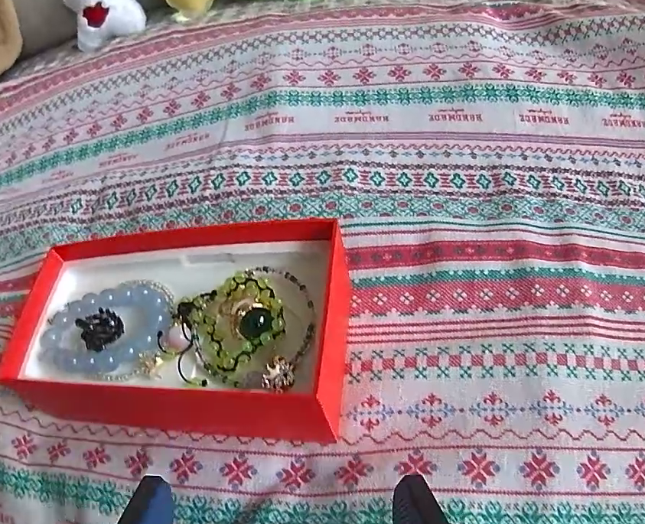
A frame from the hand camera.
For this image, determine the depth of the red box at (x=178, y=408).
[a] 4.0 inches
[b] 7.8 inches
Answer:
b
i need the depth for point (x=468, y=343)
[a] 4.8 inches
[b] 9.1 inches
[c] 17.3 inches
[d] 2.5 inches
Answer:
b
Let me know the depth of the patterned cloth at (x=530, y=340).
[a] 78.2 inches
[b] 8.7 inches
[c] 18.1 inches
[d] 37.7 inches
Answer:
b
